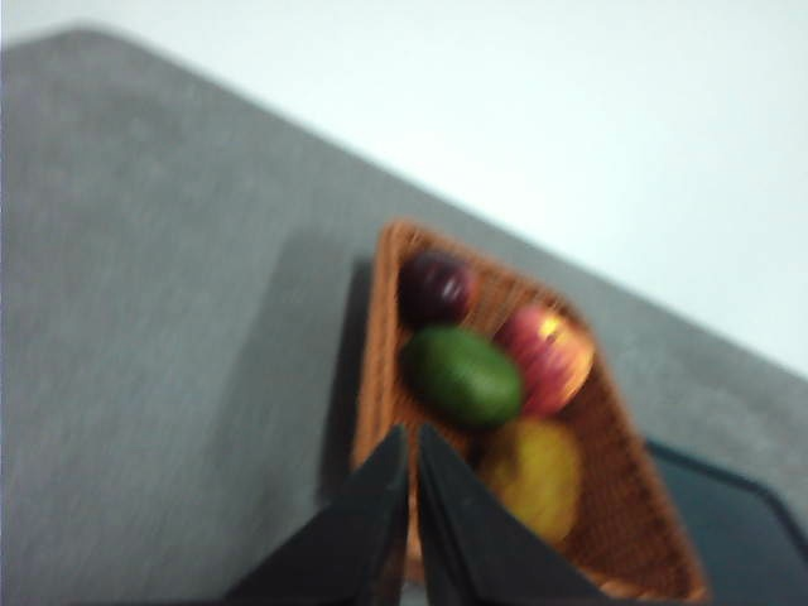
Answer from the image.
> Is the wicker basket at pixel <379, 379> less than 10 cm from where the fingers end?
No
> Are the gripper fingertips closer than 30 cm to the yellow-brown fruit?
Yes
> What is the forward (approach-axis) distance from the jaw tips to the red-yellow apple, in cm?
24.2
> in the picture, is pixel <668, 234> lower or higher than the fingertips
Higher
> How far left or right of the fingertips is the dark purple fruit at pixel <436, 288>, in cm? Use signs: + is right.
+1.5
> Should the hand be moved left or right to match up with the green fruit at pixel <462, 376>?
right
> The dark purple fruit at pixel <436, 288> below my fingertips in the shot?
No
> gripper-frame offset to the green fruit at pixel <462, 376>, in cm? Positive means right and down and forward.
[+2.9, +9.2, +20.4]
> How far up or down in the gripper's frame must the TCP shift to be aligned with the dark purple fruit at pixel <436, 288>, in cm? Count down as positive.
+6.3
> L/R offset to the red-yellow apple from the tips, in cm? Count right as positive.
+8.7
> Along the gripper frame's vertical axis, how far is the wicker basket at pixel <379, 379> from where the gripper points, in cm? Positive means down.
+6.6
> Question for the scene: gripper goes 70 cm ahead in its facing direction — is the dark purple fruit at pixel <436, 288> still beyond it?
No
